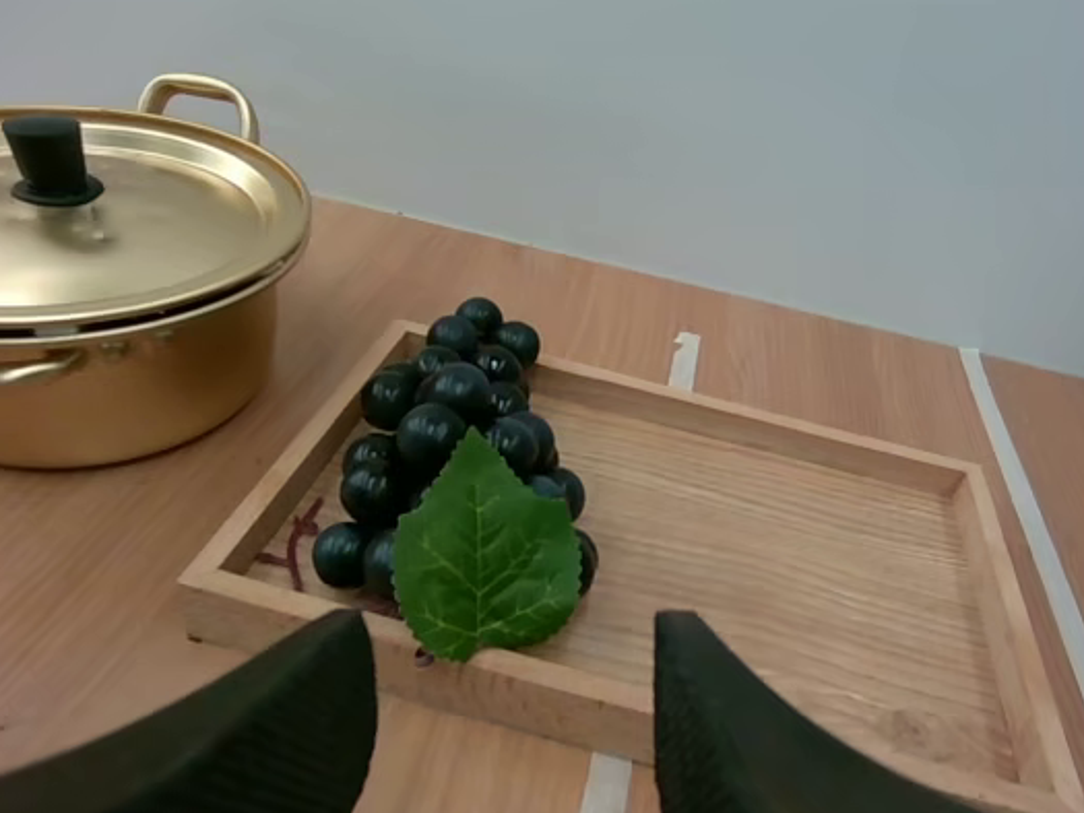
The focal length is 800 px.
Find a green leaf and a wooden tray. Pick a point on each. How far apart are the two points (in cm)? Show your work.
Green leaf: at (480, 549), depth ≈ 22.1 cm
Wooden tray: at (806, 545), depth ≈ 30.5 cm
Difference across the image ≈ 11.2 cm
Depth difference = 30.5 − 22.1 = 8.4 cm
Distance = √(difference across the image² + depth difference²) = √(11.2² + 8.4²) = 14.0 cm
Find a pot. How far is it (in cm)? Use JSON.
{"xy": [106, 318], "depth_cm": 23.8}
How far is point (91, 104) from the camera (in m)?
0.483
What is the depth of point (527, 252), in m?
0.478
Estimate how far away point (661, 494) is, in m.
0.314
